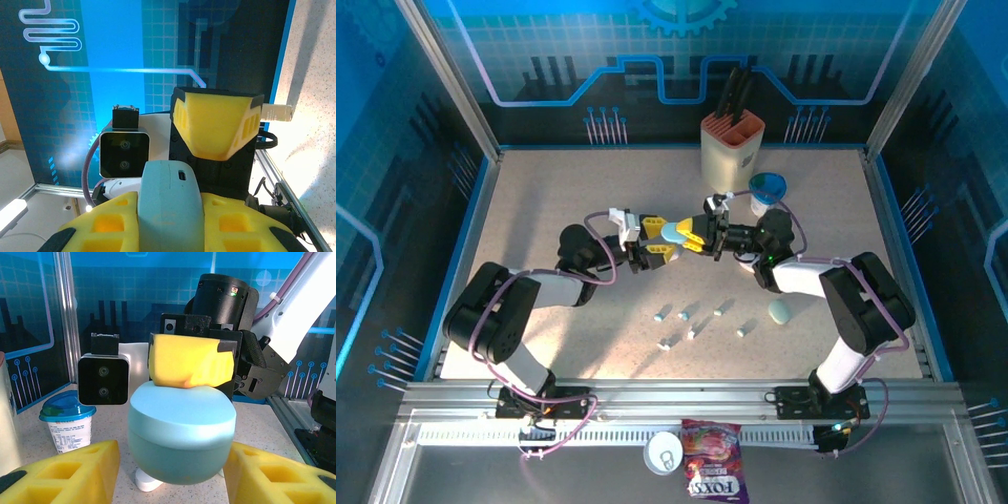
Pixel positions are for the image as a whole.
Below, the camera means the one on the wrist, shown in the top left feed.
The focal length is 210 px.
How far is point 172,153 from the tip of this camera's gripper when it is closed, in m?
0.08

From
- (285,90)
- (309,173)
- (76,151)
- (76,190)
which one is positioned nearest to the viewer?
(309,173)

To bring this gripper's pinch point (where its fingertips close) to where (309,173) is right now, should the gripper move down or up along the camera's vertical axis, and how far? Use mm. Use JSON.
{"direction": "down", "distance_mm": 54}

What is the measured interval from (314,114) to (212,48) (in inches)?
13.68

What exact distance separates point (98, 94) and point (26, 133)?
37.4cm

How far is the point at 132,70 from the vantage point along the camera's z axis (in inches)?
26.68

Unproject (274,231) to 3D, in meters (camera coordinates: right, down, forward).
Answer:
(0.031, 0.030, 0.060)

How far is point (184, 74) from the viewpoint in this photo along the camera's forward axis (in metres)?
0.66

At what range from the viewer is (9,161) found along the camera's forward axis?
2.27 meters

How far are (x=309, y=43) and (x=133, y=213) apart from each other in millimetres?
518

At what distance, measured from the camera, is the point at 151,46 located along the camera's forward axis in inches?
25.28

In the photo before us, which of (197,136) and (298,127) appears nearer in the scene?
(197,136)

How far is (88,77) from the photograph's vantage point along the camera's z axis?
0.70 metres

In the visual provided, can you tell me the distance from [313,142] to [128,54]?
0.56 meters

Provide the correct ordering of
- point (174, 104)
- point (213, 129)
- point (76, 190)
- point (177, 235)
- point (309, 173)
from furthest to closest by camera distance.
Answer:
point (76, 190)
point (309, 173)
point (174, 104)
point (213, 129)
point (177, 235)

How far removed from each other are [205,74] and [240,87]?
12.1cm

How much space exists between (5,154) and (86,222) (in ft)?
9.45

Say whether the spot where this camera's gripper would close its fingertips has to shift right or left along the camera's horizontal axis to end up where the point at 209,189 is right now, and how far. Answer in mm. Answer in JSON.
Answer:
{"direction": "right", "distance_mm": 32}

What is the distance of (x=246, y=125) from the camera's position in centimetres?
9.8

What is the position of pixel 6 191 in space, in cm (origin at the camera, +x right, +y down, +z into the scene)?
(-167.1, 65.2, 209.5)

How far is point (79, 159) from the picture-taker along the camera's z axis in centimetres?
84.3

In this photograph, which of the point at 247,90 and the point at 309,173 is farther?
the point at 247,90

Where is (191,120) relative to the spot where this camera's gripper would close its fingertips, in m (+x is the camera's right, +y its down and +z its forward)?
(0.009, -0.038, 0.004)

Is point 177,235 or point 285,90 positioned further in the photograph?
point 285,90

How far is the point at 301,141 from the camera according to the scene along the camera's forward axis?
432 mm

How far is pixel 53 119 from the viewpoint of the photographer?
785 millimetres

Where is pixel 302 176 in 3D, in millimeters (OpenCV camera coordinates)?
(278, 101, 422)
